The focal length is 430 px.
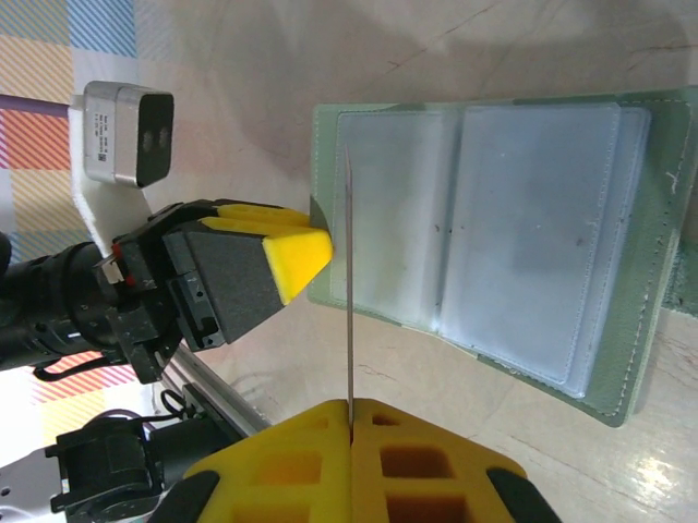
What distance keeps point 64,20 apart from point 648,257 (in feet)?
2.511

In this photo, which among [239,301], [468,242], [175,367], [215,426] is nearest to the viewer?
[468,242]

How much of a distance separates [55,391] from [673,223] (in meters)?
0.780

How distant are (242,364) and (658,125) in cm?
36.0

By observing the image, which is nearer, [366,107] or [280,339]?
[366,107]

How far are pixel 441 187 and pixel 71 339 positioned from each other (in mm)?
195

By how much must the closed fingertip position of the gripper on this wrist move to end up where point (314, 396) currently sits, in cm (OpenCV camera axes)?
(-2.2, 5.9, 20.9)

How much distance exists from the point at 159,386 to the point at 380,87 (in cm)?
62.0

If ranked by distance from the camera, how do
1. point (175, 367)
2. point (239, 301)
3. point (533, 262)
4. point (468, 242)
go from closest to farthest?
1. point (533, 262)
2. point (468, 242)
3. point (239, 301)
4. point (175, 367)

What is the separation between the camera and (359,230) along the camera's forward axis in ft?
0.723

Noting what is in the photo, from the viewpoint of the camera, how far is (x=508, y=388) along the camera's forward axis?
17.6 centimetres

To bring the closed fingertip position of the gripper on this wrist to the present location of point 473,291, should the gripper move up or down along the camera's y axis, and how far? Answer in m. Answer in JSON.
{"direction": "up", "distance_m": 0.023}

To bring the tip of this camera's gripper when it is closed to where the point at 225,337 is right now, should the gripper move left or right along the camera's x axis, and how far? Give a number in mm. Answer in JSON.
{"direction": "left", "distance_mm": 60}

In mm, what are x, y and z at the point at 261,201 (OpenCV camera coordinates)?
(-65, -49, 337)

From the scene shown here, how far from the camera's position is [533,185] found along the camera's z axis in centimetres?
15.1

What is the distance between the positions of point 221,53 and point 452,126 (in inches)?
10.94

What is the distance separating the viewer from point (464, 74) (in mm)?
178

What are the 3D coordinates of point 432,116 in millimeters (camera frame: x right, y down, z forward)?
(38, -63, 182)

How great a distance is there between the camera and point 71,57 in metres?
0.614

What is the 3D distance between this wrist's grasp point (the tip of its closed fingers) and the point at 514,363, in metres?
0.097

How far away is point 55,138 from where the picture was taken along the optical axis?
61.3 centimetres

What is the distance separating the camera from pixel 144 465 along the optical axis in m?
0.394

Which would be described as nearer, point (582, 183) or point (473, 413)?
point (582, 183)

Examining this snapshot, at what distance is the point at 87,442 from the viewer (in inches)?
15.36

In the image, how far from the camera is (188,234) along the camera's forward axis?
0.626ft

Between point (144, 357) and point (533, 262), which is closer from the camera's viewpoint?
point (533, 262)

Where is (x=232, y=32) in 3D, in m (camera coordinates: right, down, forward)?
(-0.091, -0.190, 0.349)
